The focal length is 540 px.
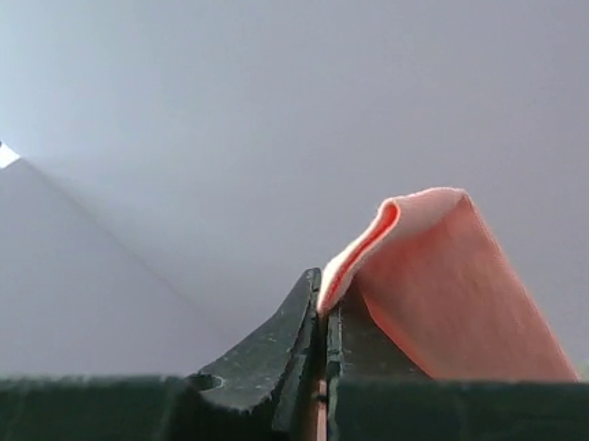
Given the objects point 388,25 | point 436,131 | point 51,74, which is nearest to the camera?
point 388,25

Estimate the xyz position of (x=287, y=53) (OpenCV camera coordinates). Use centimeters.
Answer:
(-0.8, -22.4, 72.5)

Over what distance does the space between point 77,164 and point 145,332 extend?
1.116 feet

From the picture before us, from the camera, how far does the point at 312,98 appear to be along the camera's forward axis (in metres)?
0.751

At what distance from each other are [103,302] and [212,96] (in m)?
0.467

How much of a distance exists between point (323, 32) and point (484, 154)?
0.873 ft

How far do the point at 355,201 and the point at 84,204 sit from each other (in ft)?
1.867

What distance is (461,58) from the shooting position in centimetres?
63.6

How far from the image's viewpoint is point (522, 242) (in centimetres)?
75.1

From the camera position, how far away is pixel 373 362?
0.083 m

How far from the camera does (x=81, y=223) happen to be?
1072mm

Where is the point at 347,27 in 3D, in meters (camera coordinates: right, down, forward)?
(0.067, -0.243, 0.671)

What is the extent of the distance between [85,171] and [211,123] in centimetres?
32.2

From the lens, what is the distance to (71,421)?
3.4cm

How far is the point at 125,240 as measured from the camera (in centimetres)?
111.0

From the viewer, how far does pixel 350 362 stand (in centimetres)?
8.3

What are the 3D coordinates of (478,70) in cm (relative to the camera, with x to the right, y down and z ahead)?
(22.5, -18.4, 63.5)

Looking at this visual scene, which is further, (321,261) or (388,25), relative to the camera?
(321,261)

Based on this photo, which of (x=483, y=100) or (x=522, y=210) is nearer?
(x=483, y=100)

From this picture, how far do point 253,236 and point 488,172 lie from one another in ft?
1.404

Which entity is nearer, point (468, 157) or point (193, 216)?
point (468, 157)

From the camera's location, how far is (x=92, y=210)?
109.2cm

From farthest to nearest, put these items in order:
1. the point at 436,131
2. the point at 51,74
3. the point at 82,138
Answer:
the point at 82,138, the point at 51,74, the point at 436,131
